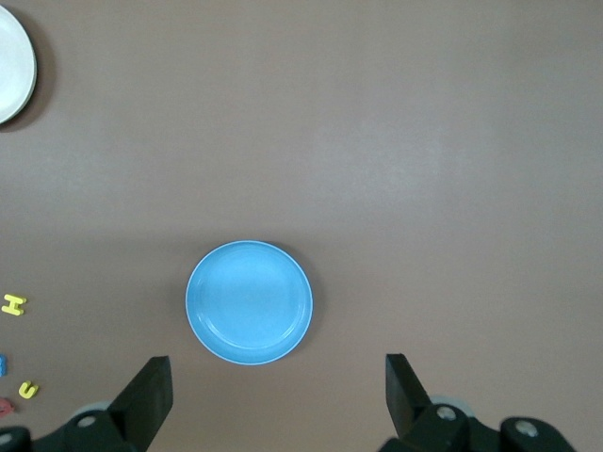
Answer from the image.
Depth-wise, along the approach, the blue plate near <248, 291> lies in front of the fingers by 41cm.
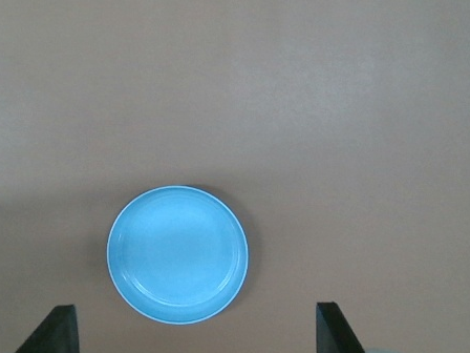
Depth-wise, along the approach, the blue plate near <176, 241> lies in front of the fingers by 41cm.
